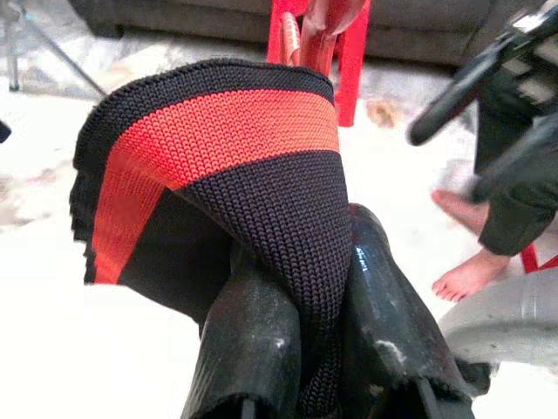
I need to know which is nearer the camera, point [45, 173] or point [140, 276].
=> point [140, 276]
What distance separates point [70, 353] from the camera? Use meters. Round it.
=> 0.78 m
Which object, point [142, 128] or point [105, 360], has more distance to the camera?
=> point [105, 360]
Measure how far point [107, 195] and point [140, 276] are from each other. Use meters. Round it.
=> 0.04 m
